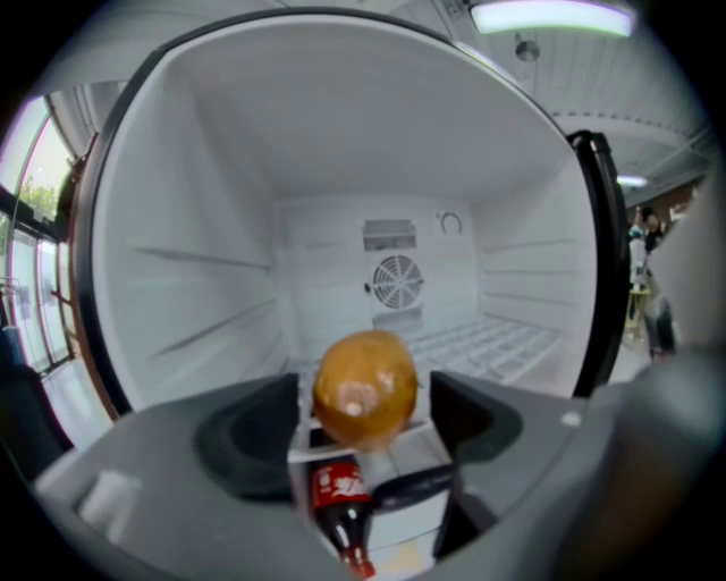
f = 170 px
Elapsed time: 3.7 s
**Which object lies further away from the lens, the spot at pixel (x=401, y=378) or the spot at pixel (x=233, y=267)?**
the spot at pixel (x=233, y=267)

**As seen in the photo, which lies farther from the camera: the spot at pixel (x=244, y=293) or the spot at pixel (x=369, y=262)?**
the spot at pixel (x=369, y=262)

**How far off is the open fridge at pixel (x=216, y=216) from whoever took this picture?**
8.6 centimeters

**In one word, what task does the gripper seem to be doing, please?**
Loading

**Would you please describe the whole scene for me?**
A grey gripper holds a round, orange-brown object in front of an open, mostly empty fridge with white walls and a vent at the back. Below the object is a dark bottle with a red label, lying among other items. Around the fridge there are windows on the left, ceiling lights above and part of a room on the right.

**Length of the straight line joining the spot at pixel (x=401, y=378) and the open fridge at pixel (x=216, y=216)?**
14.8 centimeters

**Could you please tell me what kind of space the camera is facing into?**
The inside of an open fridge

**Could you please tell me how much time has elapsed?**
3.7 seconds

